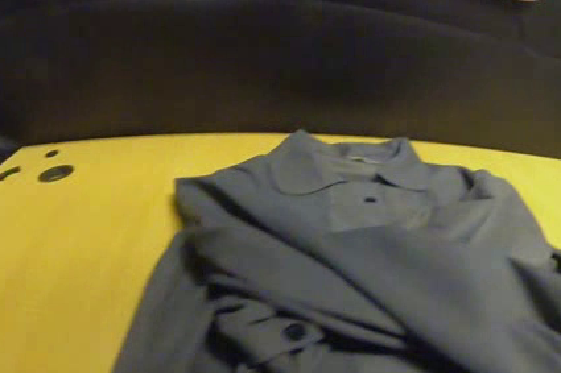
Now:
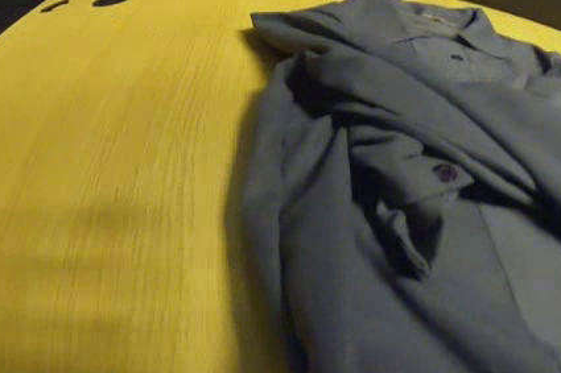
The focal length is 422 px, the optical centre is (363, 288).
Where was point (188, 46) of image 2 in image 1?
[120, 215]
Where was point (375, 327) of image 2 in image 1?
out of view
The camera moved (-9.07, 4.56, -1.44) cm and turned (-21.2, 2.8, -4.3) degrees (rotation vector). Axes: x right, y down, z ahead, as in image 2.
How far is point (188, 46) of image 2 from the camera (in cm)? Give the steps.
In image 1: (120, 215)
Lens distortion: too large to triangulate
Estimated depth ≈ 32.3 cm
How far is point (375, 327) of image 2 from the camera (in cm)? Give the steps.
In image 1: out of view, so can't triangulate
Estimated depth ≈ 19.3 cm
